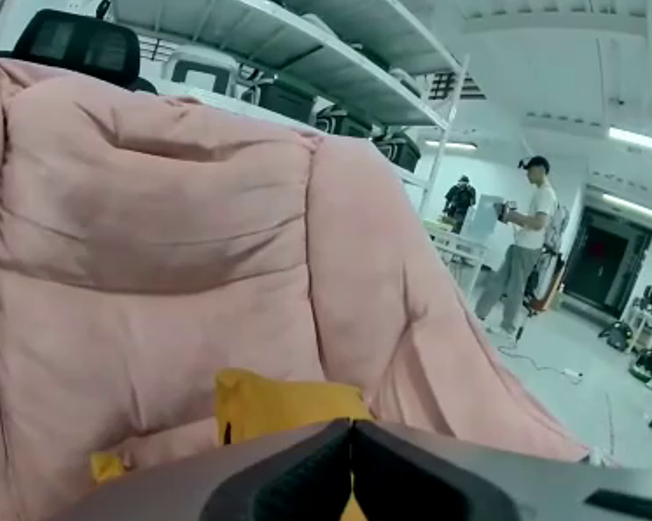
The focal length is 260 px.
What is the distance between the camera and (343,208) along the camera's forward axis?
1.201 feet

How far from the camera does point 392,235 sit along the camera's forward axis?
35.0cm

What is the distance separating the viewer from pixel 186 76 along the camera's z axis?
942 mm

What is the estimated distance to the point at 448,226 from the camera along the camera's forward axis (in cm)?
239.2

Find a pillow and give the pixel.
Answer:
(273,404)

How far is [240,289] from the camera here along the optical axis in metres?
0.304

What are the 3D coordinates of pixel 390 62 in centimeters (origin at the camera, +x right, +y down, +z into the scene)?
(45.0, -149.8, 172.7)

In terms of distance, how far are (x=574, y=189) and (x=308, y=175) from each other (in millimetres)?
5641

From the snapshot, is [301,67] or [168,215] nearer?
[168,215]

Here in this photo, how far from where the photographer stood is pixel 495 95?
2.937 m

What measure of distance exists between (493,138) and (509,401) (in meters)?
6.164

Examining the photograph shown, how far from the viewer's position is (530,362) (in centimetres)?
172.8

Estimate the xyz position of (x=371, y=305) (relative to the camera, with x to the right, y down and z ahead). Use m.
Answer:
(0.056, 0.055, 0.318)

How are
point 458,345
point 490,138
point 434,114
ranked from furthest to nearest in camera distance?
point 490,138 > point 434,114 > point 458,345

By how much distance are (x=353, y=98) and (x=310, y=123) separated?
612 millimetres

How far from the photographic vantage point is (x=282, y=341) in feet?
0.981

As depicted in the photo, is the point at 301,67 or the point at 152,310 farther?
the point at 301,67

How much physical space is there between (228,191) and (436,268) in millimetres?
274
